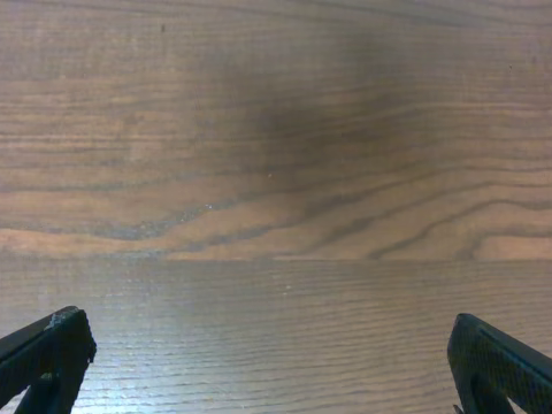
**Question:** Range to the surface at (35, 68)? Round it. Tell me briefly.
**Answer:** In camera coordinates, the surface at (35, 68) has a depth of 27 cm.

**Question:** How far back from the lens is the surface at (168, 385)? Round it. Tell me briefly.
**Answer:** From the viewpoint of this photo, the surface at (168, 385) is 24 cm away.

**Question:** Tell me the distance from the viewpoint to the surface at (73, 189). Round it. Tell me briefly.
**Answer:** The camera sees the surface at (73, 189) at a depth of 26 cm.

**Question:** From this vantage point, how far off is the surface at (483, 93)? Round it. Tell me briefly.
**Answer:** The camera sees the surface at (483, 93) at a depth of 30 cm.

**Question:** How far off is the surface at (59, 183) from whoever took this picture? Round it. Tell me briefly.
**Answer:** The camera sees the surface at (59, 183) at a depth of 26 cm.

